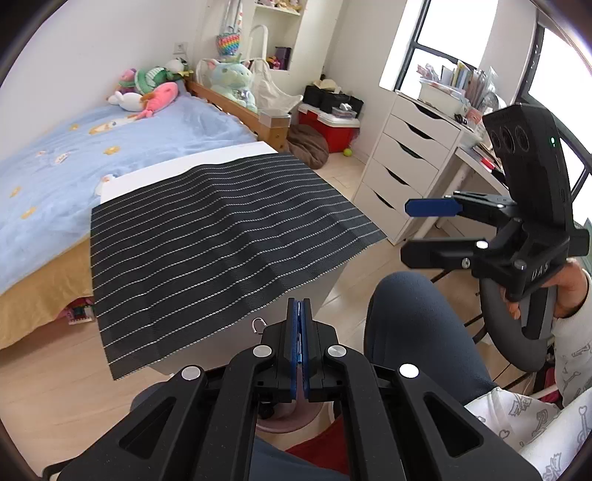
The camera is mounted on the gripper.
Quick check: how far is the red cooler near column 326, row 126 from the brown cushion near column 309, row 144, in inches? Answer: 8.3
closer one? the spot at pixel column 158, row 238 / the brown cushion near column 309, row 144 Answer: spot at pixel column 158, row 238
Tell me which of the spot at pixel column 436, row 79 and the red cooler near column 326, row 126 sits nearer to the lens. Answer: spot at pixel column 436, row 79
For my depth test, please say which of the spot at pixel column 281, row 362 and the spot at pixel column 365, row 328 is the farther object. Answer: spot at pixel column 365, row 328
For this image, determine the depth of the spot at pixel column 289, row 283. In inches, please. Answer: 10.4
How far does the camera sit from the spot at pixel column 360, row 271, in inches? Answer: 37.6
